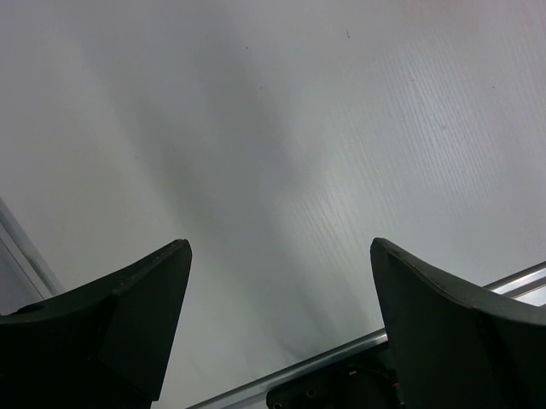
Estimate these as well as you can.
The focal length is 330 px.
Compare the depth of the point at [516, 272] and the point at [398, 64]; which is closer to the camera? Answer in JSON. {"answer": "point at [398, 64]"}
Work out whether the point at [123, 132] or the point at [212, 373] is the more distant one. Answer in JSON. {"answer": "point at [212, 373]"}
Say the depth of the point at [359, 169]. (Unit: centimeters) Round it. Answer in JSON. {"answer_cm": 30}
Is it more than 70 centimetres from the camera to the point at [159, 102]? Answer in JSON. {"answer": false}
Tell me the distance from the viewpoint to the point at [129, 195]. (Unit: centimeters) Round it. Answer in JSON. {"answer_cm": 31}
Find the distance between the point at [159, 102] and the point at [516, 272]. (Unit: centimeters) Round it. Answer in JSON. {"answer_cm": 37}
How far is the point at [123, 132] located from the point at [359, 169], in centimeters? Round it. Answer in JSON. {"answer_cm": 21}
